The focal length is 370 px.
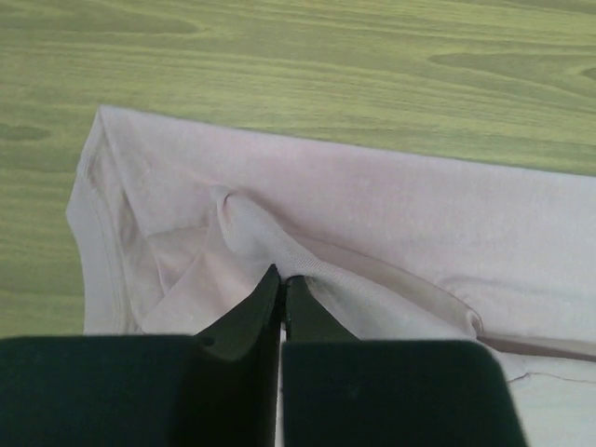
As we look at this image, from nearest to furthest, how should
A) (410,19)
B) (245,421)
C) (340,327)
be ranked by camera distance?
1. (245,421)
2. (340,327)
3. (410,19)

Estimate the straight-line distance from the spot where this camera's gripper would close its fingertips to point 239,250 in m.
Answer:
0.073

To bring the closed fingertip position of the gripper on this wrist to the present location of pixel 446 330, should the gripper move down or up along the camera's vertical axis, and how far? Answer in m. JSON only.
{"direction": "down", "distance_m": 0.042}

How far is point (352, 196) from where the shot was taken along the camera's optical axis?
23.2 cm

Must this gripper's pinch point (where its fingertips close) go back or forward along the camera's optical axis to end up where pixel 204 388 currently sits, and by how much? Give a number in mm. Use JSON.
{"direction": "back", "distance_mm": 110}

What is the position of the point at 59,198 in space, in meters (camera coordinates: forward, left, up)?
(0.231, 0.155, 0.019)

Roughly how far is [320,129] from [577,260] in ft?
0.614

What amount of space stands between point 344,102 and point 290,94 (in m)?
0.034

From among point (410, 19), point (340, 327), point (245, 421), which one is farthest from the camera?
point (410, 19)

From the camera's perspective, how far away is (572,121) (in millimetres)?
230

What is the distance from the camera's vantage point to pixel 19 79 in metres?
0.227

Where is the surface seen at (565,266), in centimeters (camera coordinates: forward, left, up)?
(23.5, -17.3, -2.5)

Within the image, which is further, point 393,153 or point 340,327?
point 393,153

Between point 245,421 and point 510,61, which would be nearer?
point 245,421

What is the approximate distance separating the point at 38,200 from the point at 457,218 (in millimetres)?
269

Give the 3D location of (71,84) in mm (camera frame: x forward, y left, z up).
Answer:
(227, 144, 90)

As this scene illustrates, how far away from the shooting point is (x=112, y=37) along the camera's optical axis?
225 mm

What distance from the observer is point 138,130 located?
22.8 cm

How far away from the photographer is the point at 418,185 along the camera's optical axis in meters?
0.232

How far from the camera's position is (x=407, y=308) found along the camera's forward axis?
0.664 ft

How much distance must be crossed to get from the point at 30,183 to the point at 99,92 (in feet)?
0.241

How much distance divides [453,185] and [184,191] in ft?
0.562

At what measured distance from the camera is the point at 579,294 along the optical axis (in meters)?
0.236

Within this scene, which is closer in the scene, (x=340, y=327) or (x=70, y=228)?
(x=340, y=327)

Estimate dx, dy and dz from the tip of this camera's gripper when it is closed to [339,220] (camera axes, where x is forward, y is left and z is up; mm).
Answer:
(84, -31, 24)

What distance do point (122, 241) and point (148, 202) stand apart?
0.100 feet

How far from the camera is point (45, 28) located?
0.738ft
